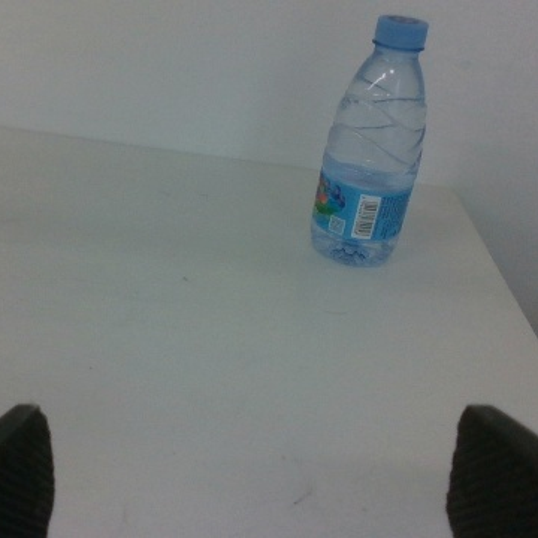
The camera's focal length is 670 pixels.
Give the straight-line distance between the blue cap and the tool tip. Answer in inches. 14.4 inches
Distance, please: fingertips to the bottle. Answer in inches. 14.1 inches
